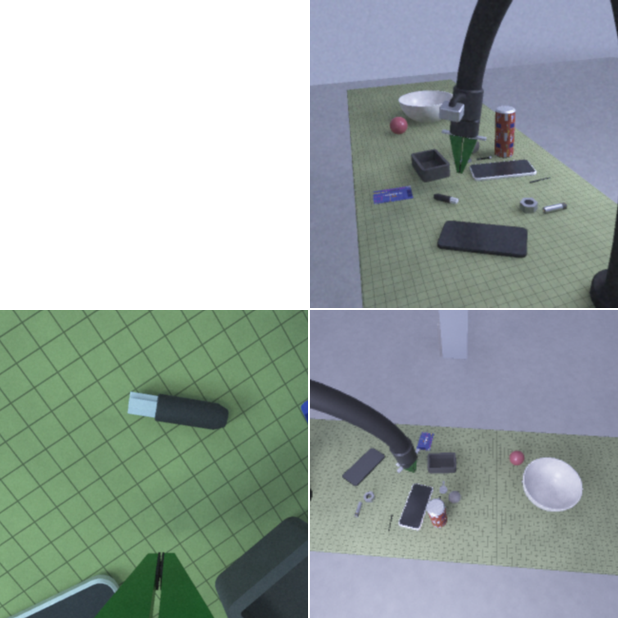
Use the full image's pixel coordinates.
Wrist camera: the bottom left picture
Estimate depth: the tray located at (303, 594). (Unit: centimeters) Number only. 20.7
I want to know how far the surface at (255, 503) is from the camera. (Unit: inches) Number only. 7.9
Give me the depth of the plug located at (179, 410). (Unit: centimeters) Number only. 17.6
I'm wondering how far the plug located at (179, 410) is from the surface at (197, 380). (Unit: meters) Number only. 0.026
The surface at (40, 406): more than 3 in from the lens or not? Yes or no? Yes.
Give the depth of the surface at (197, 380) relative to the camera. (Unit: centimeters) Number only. 18.9
